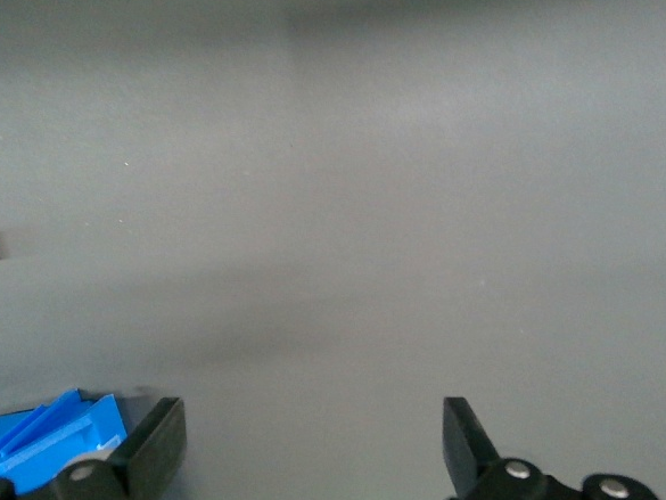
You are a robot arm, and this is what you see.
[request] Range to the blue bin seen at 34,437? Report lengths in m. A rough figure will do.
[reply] Roughly 0.49 m.
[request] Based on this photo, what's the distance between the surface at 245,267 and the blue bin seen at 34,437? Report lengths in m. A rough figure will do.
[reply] Roughly 0.30 m.
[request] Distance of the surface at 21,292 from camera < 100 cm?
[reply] Yes.
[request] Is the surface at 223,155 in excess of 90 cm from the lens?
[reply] No.
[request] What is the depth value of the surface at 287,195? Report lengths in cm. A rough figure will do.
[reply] Roughly 52 cm.
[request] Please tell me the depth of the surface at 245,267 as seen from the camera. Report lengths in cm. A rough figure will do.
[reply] Roughly 54 cm.
